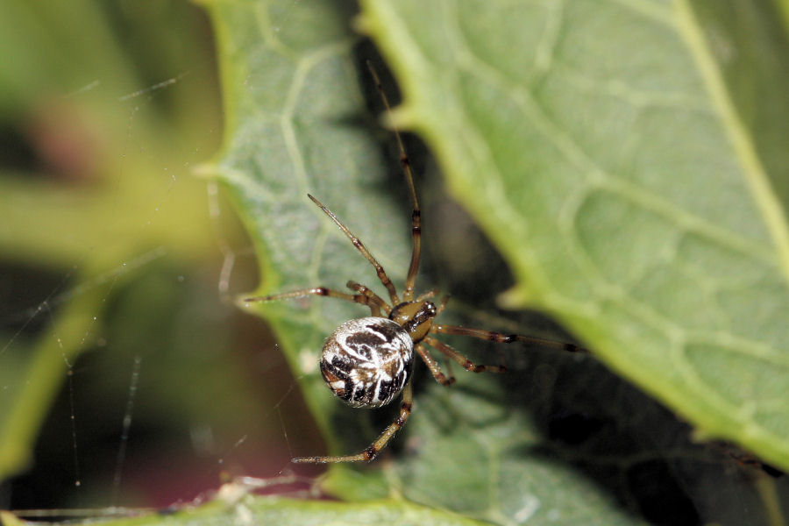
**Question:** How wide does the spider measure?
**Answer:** 10 mm

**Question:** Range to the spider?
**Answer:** 32 mm

